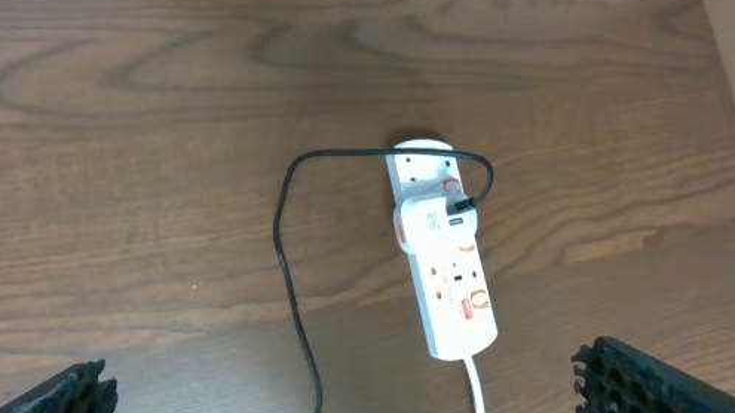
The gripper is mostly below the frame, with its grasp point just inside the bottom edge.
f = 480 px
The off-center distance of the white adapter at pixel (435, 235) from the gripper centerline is 0.092 m to the right.
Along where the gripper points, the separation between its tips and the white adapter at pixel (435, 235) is 0.302 m.
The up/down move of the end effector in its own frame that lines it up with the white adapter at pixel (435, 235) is 0.115 m down.
